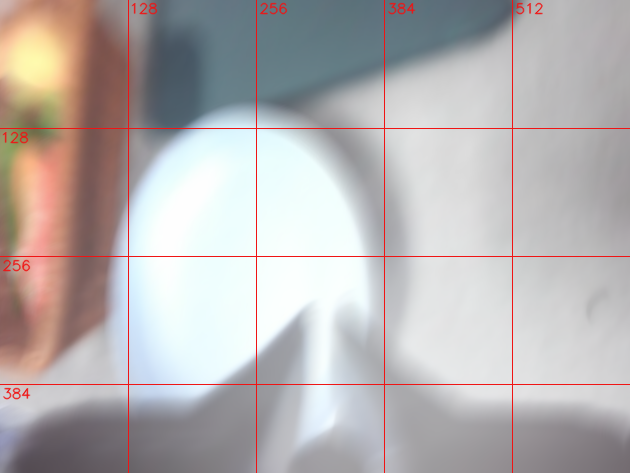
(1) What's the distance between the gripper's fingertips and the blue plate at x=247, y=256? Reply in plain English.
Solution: Close to 16.1 cm.
